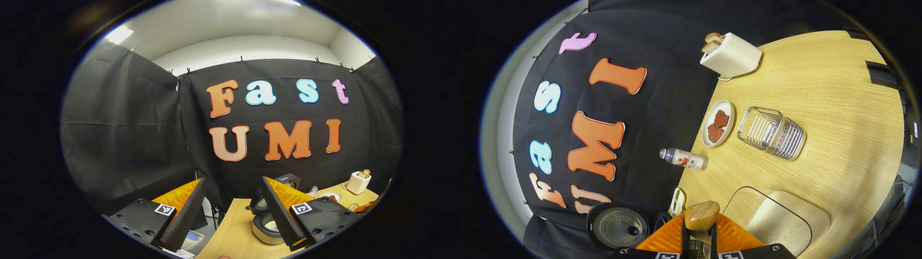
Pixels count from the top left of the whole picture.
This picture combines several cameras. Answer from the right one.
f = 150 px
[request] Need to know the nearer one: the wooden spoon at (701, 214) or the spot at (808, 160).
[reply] wooden spoon at (701, 214)
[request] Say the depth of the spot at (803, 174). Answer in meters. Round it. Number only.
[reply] 0.20
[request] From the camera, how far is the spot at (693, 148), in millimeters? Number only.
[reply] 781
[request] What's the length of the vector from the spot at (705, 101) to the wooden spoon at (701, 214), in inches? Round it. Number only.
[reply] 28
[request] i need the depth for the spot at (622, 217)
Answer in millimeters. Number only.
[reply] 365
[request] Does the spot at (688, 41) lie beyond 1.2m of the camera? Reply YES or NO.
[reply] NO
